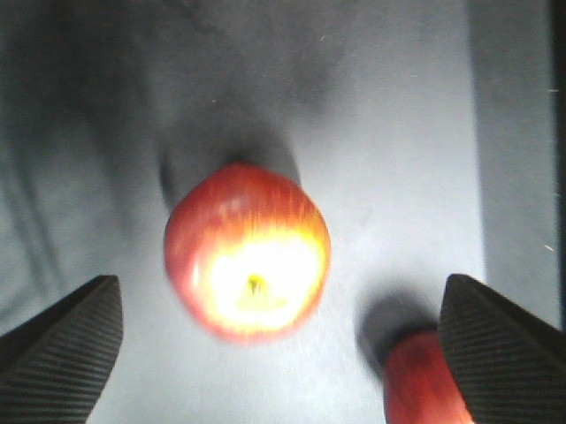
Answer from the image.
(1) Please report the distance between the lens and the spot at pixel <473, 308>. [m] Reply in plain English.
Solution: The depth of the spot at pixel <473, 308> is 0.104 m.
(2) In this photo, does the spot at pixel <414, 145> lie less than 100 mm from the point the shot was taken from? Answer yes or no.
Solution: no
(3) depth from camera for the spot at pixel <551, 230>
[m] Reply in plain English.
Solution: In this image, the depth of the spot at pixel <551, 230> is roughly 0.255 m.
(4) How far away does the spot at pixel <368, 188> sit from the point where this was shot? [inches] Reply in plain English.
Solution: The spot at pixel <368, 188> appears at a camera distance of 9.5 in.
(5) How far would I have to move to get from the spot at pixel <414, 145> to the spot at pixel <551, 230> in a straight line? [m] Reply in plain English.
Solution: Straight-line distance, the spot at pixel <414, 145> to the spot at pixel <551, 230>: 0.096 m.
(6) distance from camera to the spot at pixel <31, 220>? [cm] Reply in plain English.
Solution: The distance from the camera to the spot at pixel <31, 220> is 23.3 cm.
